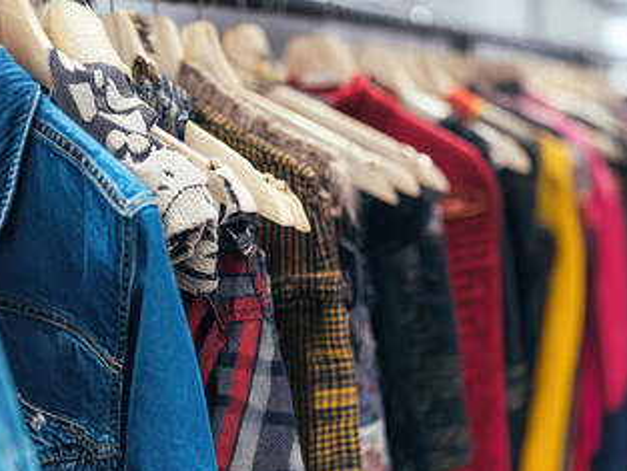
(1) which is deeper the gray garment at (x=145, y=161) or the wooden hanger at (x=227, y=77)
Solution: the wooden hanger
